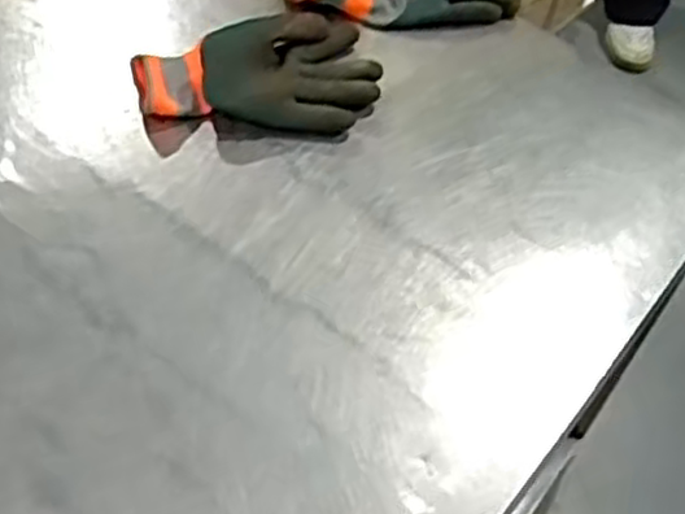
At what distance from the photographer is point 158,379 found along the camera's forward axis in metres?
0.636

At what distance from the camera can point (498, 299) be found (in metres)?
0.681

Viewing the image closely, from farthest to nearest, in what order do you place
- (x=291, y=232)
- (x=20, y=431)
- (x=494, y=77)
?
(x=494, y=77), (x=291, y=232), (x=20, y=431)

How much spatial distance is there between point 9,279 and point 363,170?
28.4 cm

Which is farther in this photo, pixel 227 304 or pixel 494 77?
pixel 494 77

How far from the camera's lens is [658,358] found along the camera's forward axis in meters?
1.336

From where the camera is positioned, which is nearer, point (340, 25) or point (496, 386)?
point (496, 386)

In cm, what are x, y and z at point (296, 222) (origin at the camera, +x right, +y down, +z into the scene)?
(-3.6, -2.7, 70.4)

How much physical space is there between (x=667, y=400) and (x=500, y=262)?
0.745m

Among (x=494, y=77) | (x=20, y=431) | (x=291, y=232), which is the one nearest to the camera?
(x=20, y=431)

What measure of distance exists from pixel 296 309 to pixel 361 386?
73mm

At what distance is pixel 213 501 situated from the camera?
1.948 feet

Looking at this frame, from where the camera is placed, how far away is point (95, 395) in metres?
0.627

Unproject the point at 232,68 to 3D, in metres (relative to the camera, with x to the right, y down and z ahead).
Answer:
(-0.090, -0.155, 0.748)

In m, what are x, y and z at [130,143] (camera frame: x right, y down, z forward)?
(-0.175, -0.094, 0.750)

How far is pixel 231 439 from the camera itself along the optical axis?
0.617m

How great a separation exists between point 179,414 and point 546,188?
331mm

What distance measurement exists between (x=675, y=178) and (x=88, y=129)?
47.6 centimetres

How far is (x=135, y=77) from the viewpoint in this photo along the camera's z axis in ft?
2.522

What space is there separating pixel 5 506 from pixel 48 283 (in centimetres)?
16.3

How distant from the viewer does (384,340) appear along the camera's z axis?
662 millimetres

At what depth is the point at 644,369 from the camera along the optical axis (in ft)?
4.379

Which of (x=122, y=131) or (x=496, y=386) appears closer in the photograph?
(x=496, y=386)
